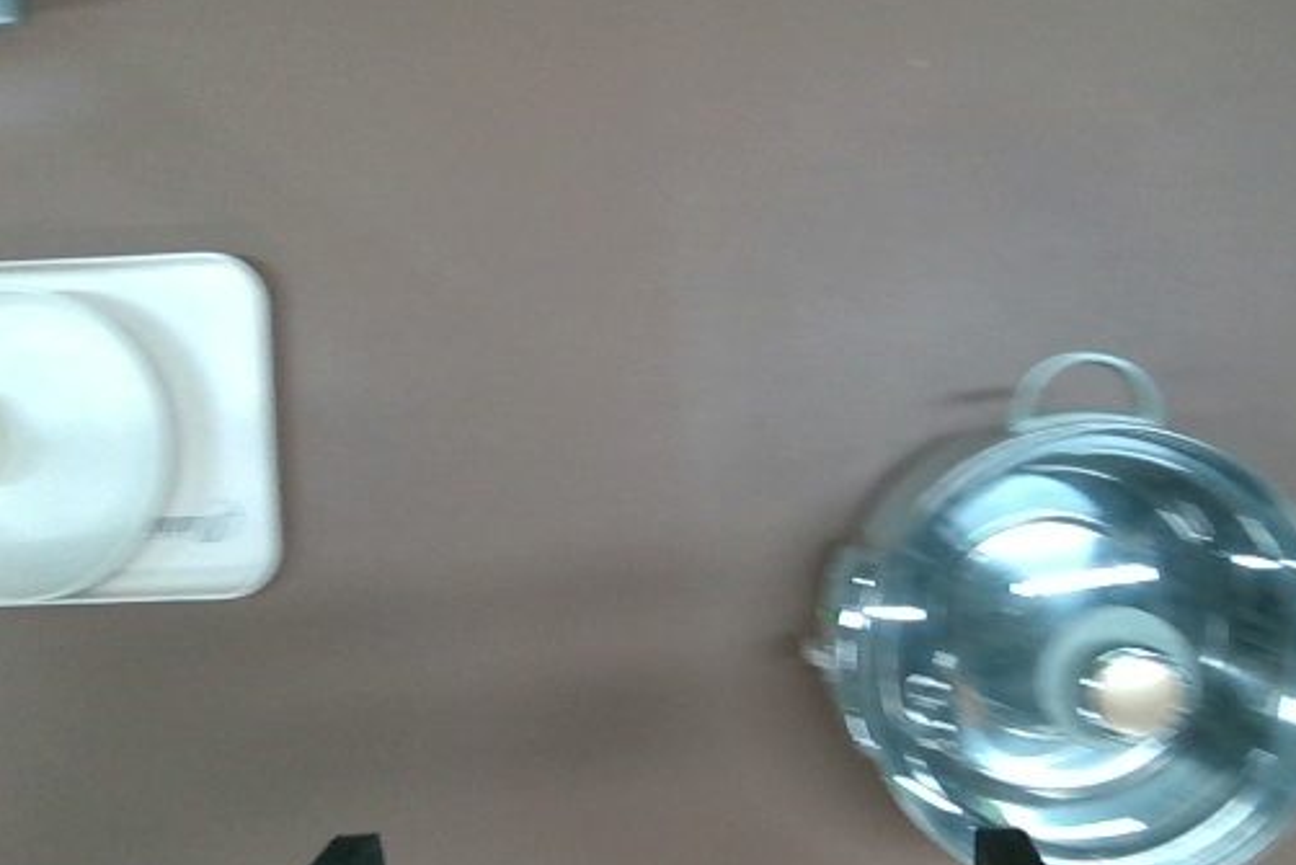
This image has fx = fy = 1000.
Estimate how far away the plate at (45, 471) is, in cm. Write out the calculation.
Real span ≈ 19.5 cm
Opposite edges: (43, 293), (43, 597)
Apparent span = 597 − 293 = 304 px
Depth = focal length × real span / apparent span = 1000 × 19.5 / 304 = 64.1 cm
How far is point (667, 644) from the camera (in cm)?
63.3
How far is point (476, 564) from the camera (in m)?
0.64
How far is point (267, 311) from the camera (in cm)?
63.3
